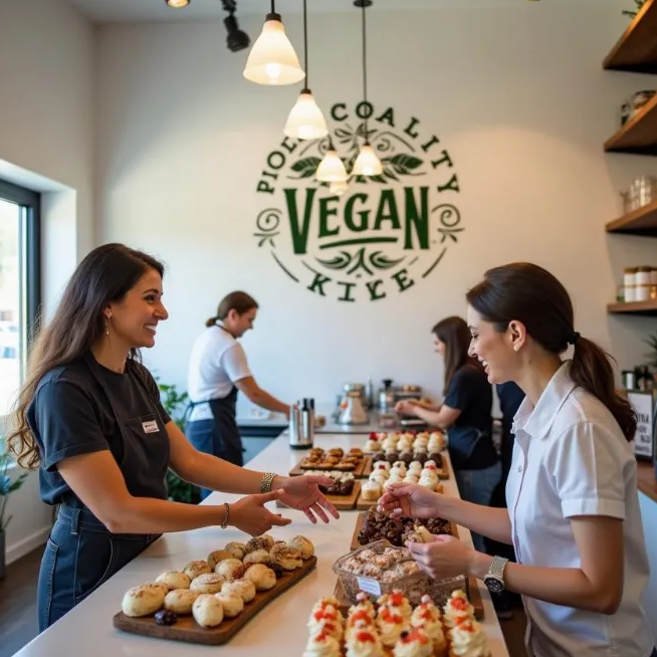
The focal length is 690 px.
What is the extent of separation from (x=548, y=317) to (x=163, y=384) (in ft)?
13.4

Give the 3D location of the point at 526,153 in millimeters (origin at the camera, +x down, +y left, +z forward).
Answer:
(-1228, -1390, 4849)

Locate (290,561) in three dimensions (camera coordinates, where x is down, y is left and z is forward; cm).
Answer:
(58, 9, 170)

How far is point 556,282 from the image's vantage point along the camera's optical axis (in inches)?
57.9

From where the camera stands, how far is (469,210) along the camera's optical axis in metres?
4.91

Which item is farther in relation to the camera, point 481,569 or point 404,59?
point 404,59

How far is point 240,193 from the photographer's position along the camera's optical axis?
16.7 feet

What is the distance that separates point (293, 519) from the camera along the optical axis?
227 centimetres

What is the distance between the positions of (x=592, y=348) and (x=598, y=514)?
0.36m

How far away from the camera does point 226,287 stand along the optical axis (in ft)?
16.7

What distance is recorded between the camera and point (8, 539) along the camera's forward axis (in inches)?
166

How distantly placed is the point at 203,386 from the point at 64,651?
265 cm

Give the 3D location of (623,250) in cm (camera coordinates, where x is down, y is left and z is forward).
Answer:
(-53, -203, 476)

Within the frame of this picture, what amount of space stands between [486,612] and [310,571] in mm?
468

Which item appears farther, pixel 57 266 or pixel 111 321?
pixel 57 266

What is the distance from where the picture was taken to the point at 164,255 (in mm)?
5132

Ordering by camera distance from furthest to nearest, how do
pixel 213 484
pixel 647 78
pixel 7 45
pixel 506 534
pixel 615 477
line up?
pixel 647 78
pixel 7 45
pixel 213 484
pixel 506 534
pixel 615 477

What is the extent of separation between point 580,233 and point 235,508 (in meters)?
3.79

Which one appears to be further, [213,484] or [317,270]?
[317,270]

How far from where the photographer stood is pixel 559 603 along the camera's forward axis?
1242mm

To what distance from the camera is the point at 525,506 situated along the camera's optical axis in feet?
4.54

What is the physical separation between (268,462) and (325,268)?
2143mm

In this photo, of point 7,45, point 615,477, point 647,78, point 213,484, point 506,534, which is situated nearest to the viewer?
point 615,477
